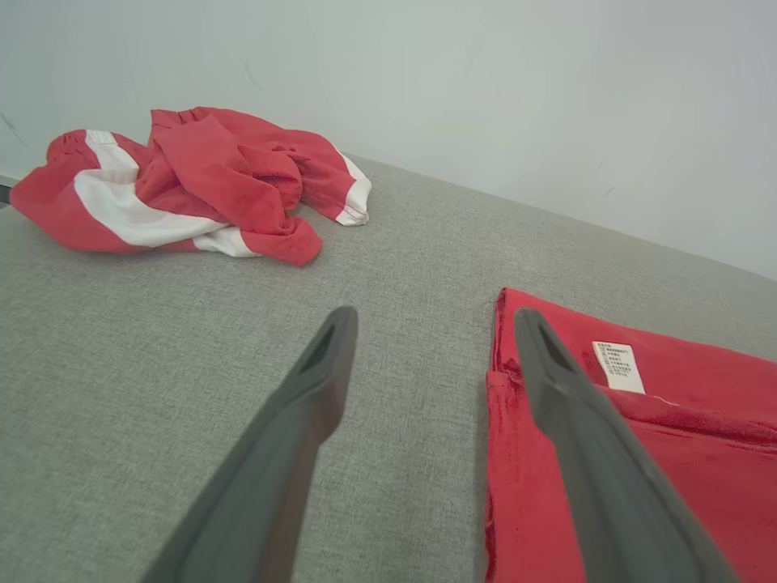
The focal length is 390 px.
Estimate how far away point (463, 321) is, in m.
0.24
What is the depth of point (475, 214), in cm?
37.1
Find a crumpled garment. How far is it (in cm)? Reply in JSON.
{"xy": [186, 177], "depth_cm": 22.6}
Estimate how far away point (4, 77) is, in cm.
59.6
